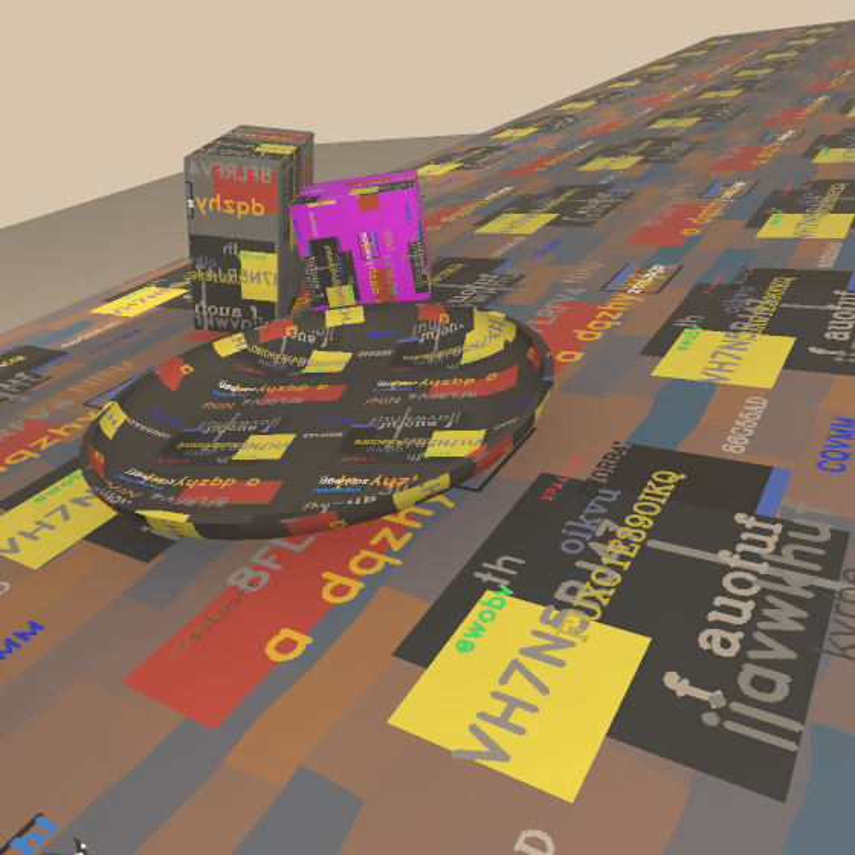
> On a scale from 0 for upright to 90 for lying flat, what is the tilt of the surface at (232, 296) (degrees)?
0
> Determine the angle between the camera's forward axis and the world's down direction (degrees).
62
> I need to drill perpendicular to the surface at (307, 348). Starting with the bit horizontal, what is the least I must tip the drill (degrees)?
64
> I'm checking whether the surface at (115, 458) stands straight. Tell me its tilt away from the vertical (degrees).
53
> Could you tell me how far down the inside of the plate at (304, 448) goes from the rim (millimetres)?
14
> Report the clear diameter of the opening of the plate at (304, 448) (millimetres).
145
